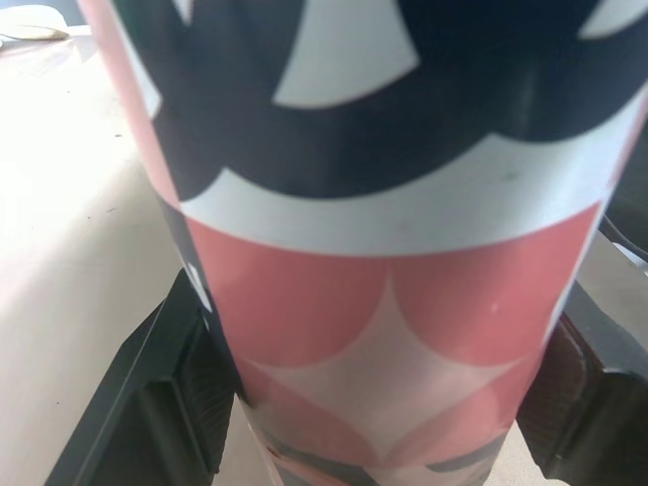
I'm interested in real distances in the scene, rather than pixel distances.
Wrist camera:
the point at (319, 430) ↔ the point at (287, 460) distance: 0.014 m
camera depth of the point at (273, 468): 0.076 m
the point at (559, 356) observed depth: 0.060 m
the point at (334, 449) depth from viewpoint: 0.060 m
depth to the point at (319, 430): 0.059 m
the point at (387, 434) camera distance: 0.058 m
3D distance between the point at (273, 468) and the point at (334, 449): 0.023 m
